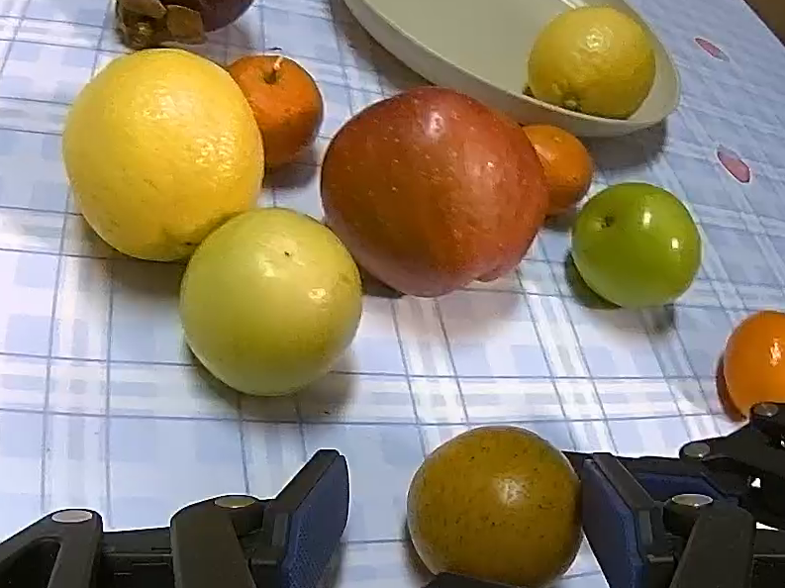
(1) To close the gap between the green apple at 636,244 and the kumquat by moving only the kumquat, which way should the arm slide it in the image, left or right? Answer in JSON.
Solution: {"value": "left"}
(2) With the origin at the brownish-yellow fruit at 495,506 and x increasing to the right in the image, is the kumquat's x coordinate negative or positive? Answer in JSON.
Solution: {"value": "positive"}
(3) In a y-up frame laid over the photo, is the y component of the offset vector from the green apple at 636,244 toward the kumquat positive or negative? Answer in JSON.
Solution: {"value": "negative"}
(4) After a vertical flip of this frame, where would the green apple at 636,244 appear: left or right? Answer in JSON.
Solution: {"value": "right"}
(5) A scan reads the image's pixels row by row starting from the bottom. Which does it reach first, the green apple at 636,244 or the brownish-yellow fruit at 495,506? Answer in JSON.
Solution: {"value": "the brownish-yellow fruit"}
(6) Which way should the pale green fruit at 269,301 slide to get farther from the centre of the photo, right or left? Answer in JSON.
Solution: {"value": "left"}
